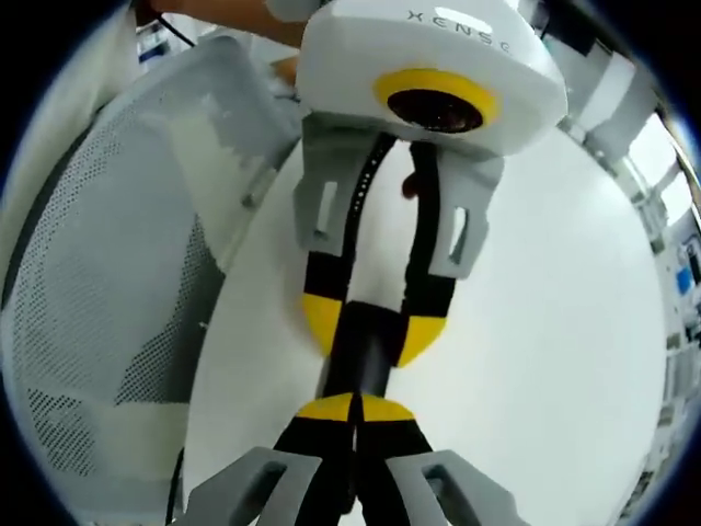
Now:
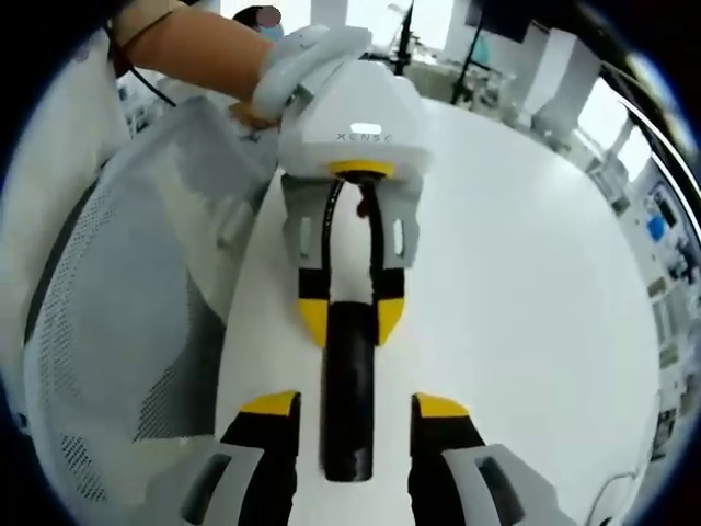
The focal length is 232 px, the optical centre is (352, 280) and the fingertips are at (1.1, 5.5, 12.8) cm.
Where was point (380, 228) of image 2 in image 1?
[436, 213]
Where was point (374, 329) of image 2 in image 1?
[397, 347]
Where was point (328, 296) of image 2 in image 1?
[344, 293]
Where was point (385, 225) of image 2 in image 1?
[442, 211]
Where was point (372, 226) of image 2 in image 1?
[422, 210]
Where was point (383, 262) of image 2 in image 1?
[430, 264]
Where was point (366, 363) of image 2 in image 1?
[378, 384]
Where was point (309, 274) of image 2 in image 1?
[322, 261]
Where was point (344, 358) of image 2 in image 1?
[352, 372]
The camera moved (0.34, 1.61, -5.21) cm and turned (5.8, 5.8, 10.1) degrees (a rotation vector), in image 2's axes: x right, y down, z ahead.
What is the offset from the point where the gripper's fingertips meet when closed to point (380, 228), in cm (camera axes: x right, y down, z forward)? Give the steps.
Match in image 1: (436, 213)
Lens distortion: too large to triangulate
Depth ≈ 15.4 cm
Right of the camera = (x − centre x) × depth ÷ focal length = (380 − 352) × 15.4 ÷ 232 = 1.9 cm
Down from the camera = (y − centre y) × depth ÷ focal length = (228 − 280) × 15.4 ÷ 232 = -3.5 cm
From the fingertips = (right, down, depth) − fingertips = (1.9, -3.5, 15.4) − (1.1, 5.5, 12.8) = (0.8, -9.0, 2.6) cm
If I closed now, would that point be between the fingertips? no
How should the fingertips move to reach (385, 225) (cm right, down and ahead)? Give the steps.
Match in image 1: (442, 211)
Lens distortion: too large to triangulate
Depth ≈ 15.2 cm
Right of the camera = (x − centre x) × depth ÷ focal length = (385 − 352) × 15.2 ÷ 232 = 2.2 cm
Down from the camera = (y − centre y) × depth ÷ focal length = (225 − 280) × 15.2 ÷ 232 = -3.6 cm
From the fingertips = (right, down, depth) − fingertips = (2.2, -3.6, 15.2) − (1.1, 5.5, 12.8) = (1.1, -9.1, 2.4) cm
If I closed now, would that point be between the fingertips? no
